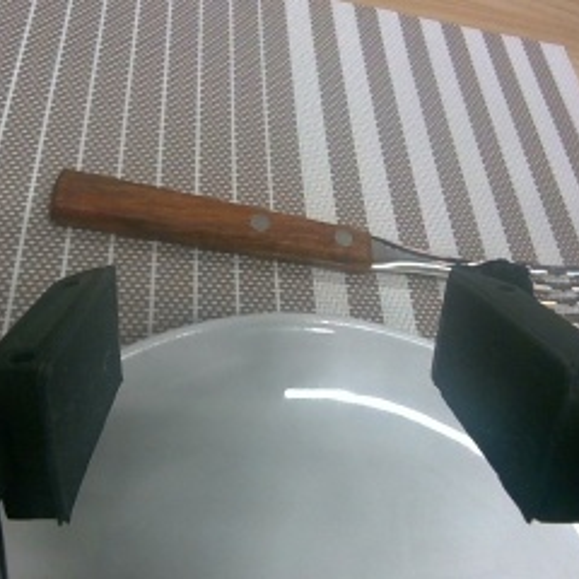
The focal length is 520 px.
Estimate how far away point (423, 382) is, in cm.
14.3
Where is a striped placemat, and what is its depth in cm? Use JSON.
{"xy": [389, 124], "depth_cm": 20.9}
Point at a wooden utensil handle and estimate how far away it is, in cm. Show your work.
Pixel: (104, 203)
Edges: (53, 194), (369, 252)
Size in pixels = √((369 - 53)² + (252 - 194)²) = 321 px
Actual size ≈ 9.8 cm
Depth = focal length · actual size / size in pixels = 520 · 9.8 / 321 = 15.9 cm
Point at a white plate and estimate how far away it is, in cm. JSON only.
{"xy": [285, 464], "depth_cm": 13.7}
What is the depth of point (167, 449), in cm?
13.0
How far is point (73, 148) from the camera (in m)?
0.17
